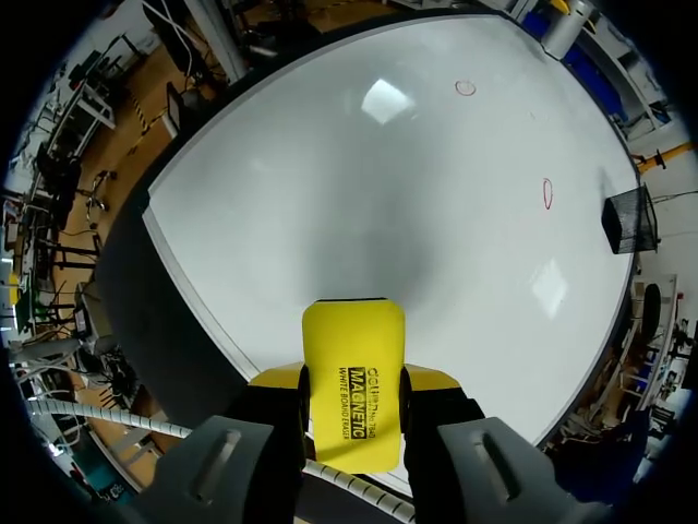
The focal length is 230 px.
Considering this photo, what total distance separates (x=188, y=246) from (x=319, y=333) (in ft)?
0.56

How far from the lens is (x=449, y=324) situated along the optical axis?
0.18 meters

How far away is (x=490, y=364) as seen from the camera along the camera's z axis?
0.17m

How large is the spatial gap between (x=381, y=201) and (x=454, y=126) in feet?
0.39

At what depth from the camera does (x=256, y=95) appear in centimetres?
18.3

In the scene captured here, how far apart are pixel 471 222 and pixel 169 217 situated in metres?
0.29

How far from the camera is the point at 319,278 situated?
176mm

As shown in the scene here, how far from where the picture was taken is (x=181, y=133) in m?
0.18

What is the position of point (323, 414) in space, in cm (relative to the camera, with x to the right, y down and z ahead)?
(-1.4, 6.8, 9.0)

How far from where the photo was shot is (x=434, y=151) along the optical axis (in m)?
0.18

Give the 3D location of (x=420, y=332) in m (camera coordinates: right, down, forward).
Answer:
(0.053, 0.052, 0.176)

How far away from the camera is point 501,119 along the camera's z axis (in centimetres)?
18.6

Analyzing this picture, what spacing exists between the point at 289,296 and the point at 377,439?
4.85 inches

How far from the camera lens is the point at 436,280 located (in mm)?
178

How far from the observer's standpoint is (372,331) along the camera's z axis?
0.10m

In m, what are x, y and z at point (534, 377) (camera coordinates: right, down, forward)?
(0.201, 0.122, 0.175)

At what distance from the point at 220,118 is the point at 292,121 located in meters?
0.09

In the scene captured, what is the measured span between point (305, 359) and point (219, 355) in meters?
0.13
